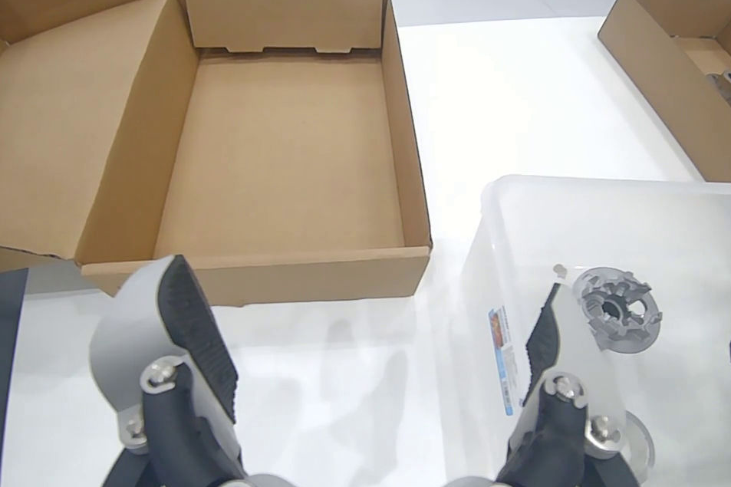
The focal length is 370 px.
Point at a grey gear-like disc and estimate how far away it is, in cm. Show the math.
Pixel: (617, 314)
Edge pixels: (601, 268), (640, 351)
Size in the image = sqrt((640 - 601)^2 + (351 - 268)^2) = 92 px
True size ≈ 5.8 cm
Depth = focal length * true size / size in the image = 370 * 5.8 / 92 = 23.3 cm
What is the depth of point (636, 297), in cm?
23.3
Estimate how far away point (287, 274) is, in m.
0.239
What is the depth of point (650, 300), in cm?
23.2
